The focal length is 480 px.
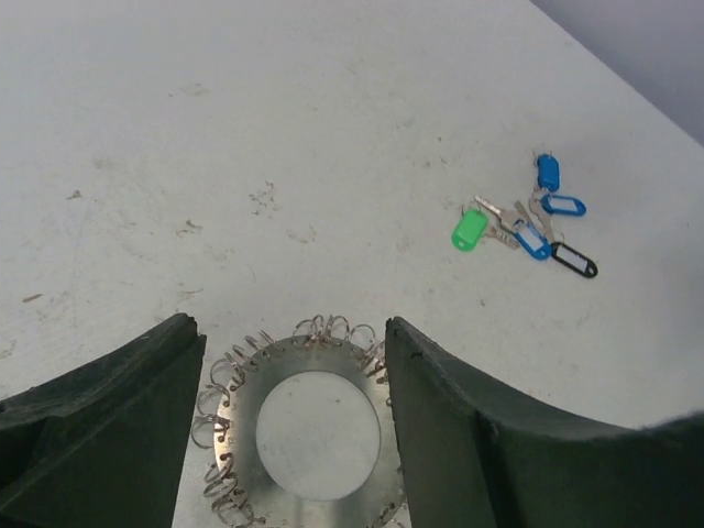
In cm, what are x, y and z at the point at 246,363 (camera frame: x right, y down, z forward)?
(-7.5, 7.0, 33.1)

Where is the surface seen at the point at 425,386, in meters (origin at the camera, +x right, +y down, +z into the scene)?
(0.015, 0.025, 0.098)

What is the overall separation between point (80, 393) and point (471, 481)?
0.066 metres

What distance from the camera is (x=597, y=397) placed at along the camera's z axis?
0.393 metres

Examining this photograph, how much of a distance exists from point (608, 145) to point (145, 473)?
60.0cm

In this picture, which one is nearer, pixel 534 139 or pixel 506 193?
pixel 506 193

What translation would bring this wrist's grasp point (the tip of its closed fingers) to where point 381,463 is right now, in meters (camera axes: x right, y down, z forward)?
(0.039, 0.116, 0.175)

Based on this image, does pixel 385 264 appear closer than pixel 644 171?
Yes

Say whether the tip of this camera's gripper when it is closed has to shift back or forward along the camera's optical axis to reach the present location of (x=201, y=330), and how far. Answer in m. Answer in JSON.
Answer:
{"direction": "forward", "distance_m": 0.186}

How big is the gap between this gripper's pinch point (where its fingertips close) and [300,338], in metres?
0.207

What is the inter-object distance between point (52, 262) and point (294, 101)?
0.271 metres

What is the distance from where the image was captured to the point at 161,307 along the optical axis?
33.4 centimetres

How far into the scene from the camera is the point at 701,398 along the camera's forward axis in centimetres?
41.8

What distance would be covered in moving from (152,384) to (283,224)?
30.4 cm

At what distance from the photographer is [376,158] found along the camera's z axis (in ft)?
1.520

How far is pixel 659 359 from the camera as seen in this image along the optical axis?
16.85 inches

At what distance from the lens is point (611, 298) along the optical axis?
448mm

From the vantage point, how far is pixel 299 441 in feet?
1.033

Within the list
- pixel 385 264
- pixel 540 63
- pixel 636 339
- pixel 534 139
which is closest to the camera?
pixel 385 264

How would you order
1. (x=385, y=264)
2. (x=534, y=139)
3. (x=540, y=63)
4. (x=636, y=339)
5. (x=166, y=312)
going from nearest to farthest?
(x=166, y=312) < (x=385, y=264) < (x=636, y=339) < (x=534, y=139) < (x=540, y=63)

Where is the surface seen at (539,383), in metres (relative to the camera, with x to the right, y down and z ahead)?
(0.145, 0.093, 0.385)

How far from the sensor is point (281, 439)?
12.29 inches

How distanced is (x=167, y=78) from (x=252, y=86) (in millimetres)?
82

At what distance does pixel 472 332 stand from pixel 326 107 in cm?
26.3

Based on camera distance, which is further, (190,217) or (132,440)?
(190,217)

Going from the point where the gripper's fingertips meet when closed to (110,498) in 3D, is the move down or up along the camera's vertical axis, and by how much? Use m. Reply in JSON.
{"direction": "down", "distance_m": 0.023}

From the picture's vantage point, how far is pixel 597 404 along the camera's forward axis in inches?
15.34
